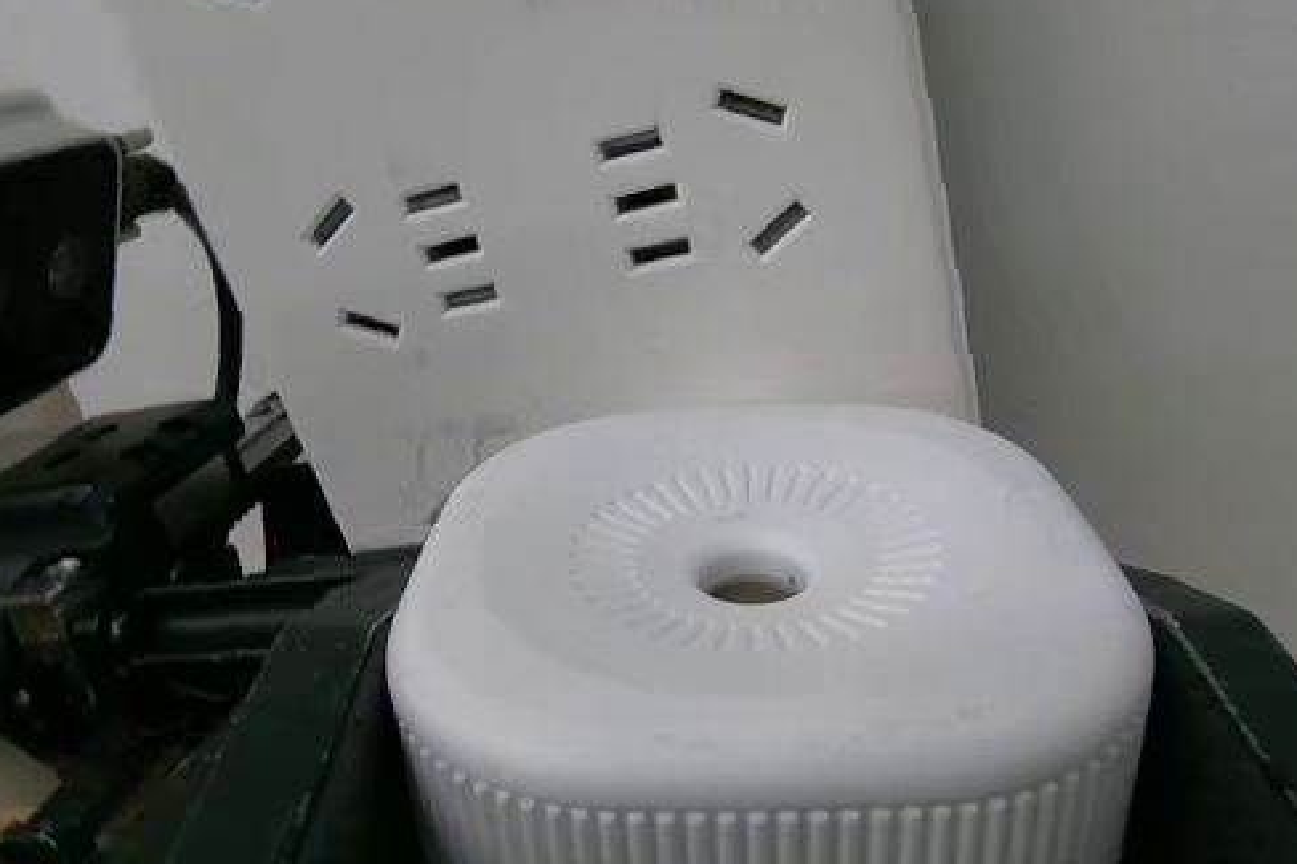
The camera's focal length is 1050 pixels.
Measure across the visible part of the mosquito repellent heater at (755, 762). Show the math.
True size ≈ 4.9 cm
Edges: (410, 762), (1136, 762)
Apparent size = 1136 - 410 = 726 px
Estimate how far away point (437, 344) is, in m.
0.127
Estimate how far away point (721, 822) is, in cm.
6.2
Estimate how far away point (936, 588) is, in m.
0.078
